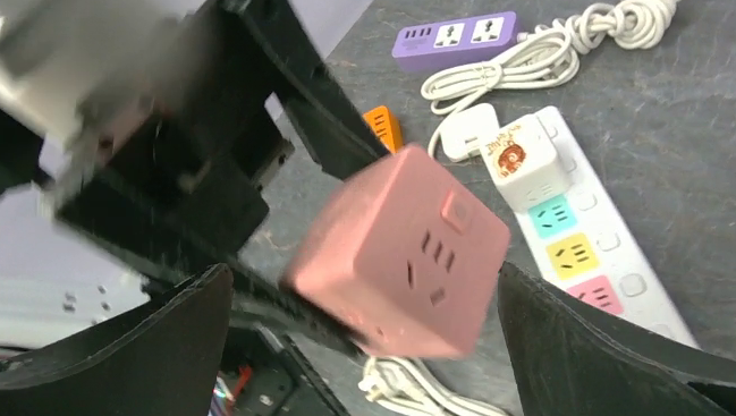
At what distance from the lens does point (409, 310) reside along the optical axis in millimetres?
163

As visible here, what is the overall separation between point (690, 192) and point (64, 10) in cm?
45.6

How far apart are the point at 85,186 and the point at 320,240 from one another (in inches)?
3.23

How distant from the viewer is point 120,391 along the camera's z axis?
8.3 cm

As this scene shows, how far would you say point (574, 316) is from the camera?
0.325ft

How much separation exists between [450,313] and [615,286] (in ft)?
0.887

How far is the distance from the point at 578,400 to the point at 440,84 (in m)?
0.524

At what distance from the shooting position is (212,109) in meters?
0.191

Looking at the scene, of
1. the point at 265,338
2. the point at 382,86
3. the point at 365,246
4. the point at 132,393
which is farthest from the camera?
the point at 382,86

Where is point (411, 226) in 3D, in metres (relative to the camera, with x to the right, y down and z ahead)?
(0.015, 0.006, 0.172)

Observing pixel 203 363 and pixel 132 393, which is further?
pixel 203 363

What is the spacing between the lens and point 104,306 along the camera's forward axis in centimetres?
45.4

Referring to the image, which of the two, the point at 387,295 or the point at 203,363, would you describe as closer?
the point at 203,363

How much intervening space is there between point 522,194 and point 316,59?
279 mm

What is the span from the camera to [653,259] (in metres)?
0.406

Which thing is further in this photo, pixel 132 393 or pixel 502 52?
pixel 502 52

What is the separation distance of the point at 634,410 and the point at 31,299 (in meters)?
0.483

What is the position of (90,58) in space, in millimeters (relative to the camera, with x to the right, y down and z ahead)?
(-85, -46, 150)

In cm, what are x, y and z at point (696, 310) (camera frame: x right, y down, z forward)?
(25.5, 7.9, 37.5)

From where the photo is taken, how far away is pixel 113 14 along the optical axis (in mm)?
149

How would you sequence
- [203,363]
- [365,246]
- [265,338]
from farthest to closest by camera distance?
[265,338]
[365,246]
[203,363]

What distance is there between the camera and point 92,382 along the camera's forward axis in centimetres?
7.5

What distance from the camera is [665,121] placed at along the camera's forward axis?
451 millimetres
